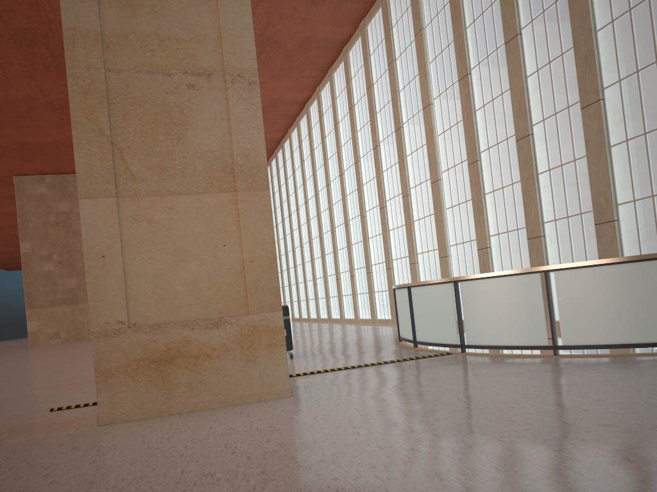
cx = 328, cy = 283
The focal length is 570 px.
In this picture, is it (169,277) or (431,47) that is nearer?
(169,277)

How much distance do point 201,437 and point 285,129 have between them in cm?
4731

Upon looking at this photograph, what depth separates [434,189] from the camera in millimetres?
26230

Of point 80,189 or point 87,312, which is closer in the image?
point 80,189

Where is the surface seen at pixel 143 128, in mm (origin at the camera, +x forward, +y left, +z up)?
(9167, 2989, 2502)

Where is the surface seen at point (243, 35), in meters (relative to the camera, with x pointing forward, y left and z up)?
(9.68, 1.45, 4.23)

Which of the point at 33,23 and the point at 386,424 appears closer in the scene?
the point at 386,424

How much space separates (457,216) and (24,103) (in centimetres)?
3200

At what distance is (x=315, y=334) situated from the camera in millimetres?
26760

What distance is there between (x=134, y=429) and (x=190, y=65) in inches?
232

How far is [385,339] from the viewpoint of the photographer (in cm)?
1945

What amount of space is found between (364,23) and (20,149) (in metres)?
33.6

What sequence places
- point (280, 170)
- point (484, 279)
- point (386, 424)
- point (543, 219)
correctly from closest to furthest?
point (386, 424) → point (484, 279) → point (543, 219) → point (280, 170)

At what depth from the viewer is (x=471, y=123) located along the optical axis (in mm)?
22737

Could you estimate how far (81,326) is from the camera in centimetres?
5845

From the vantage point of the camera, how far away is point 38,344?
57240 millimetres

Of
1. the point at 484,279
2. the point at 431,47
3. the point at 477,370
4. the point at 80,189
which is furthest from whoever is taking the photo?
the point at 431,47

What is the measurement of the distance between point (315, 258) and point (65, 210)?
2876cm

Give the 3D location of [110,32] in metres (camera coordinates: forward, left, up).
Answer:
(9.11, 3.49, 4.03)

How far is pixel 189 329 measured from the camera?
361 inches

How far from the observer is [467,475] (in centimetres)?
469

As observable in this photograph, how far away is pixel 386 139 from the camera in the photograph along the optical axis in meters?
31.3

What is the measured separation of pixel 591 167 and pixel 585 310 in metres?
7.94
